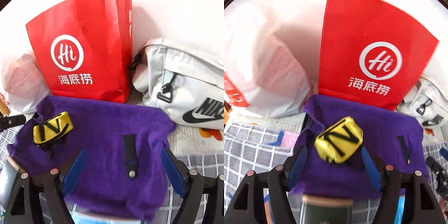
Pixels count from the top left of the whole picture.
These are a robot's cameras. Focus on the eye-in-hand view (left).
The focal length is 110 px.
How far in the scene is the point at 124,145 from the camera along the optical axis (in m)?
0.218

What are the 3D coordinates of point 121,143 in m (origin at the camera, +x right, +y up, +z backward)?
(0.019, -0.063, -0.222)

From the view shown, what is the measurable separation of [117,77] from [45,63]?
7.26 inches

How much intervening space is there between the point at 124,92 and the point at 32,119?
0.256 m

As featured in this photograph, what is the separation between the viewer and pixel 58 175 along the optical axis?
0.067 meters

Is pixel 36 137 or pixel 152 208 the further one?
pixel 36 137

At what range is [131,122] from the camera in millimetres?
244

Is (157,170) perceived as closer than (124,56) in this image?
Yes

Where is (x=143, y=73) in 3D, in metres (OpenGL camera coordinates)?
(0.067, 0.086, -0.232)

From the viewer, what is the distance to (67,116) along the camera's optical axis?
10.44 inches

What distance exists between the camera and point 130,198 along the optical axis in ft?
0.468

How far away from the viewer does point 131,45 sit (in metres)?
0.247

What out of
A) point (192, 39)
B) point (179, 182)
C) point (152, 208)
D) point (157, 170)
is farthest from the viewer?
point (192, 39)

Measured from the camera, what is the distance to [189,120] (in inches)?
8.16

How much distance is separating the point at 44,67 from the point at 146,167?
32.4cm

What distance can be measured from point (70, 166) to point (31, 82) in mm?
316

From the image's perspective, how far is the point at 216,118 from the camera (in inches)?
6.82
